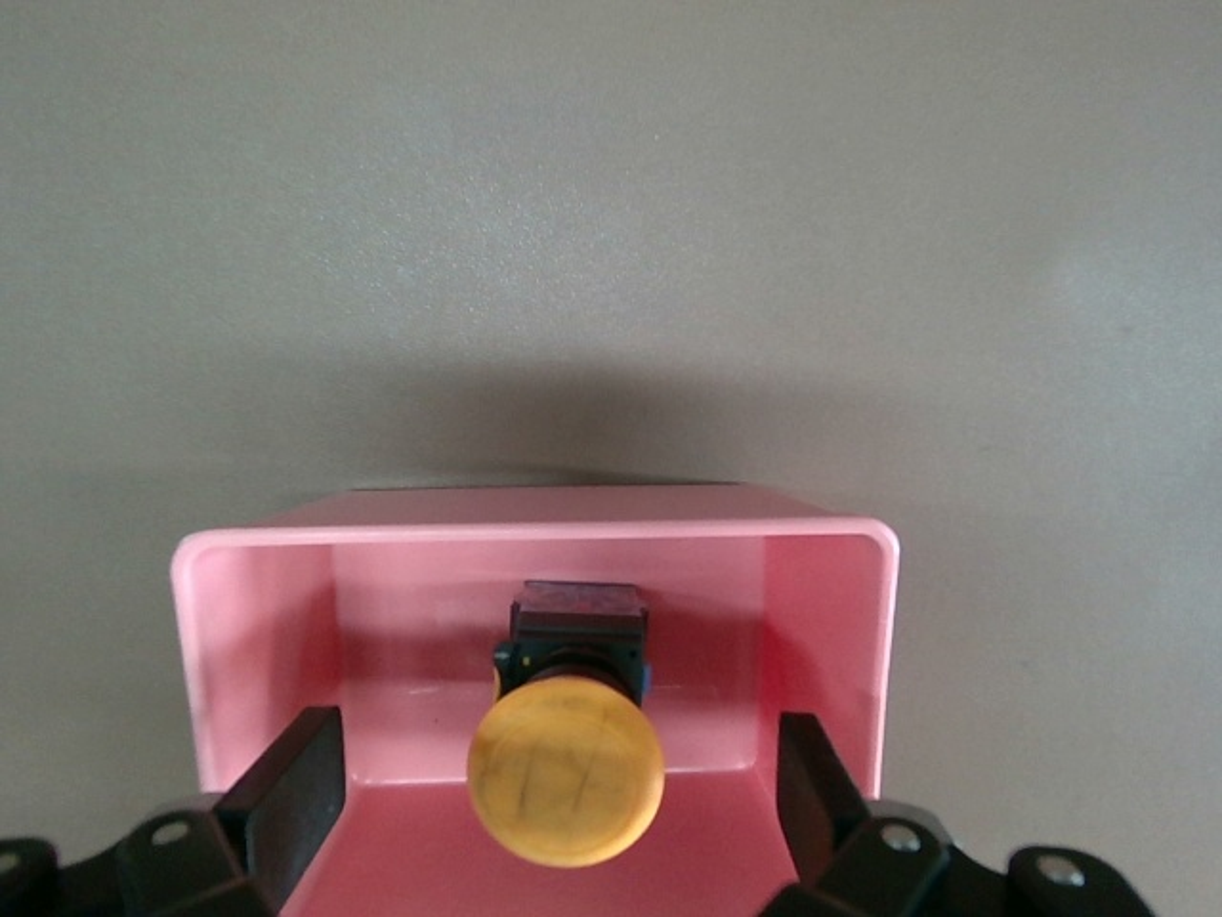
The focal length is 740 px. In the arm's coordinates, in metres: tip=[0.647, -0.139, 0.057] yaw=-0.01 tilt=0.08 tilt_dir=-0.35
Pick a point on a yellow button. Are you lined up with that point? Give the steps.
Yellow button: at (566, 765)
Where the gripper would land: (567, 730)
Gap right in the picture ≈ 0.000 m
Gap up in the picture ≈ 0.005 m (as if seen from straight overhead; perspective puts the point's pixel below the landing spot)
Picture right, in the arm's axes = (cos(yaw), sin(yaw)) = (cos(-0.01), sin(-0.01)) = (1.000, -0.010)
Picture up, in the arm's axes = (-sin(yaw), cos(yaw)) = (0.010, 1.000)
Move = gap right × picture right + gap up × picture up = 0.000 × (1.000, -0.010) + 0.005 × (0.010, 1.000) = (0.000, 0.005) m
Target = tip + move = (0.647, -0.139) + (0.000, 0.005) = (0.647, -0.134) m
Length of the move = √(0.000² + 0.005²) = 0.005 m
Lined up (within 0.02 m)? 0.005 < 0.02, so yes
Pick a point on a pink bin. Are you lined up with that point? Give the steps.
Pink bin: at (841, 593)
Where the gripper would land: (567, 730)
Gap right in the picture ≈ 0.066 m
Gap up in the picture ≈ 0.026 m
Picture right, in the arm's axes = (cos(yaw), sin(yaw)) = (cos(-0.01), sin(-0.01)) = (1.000, -0.010)
Picture up, in the arm's axes = (-sin(yaw), cos(yaw)) = (0.010, 1.000)
Move = gap right × picture right + gap up × picture up = 0.066 × (1.000, -0.010) + 0.026 × (0.010, 1.000) = (0.066, 0.025) m
Target = tip + move = (0.647, -0.139) + (0.066, 0.025) = (0.713, -0.114) m
Length of the move = √(0.066² + 0.025²) = 0.071 m
Lined up (within 0.02 m)? 0.071 ≥ 0.02, so no
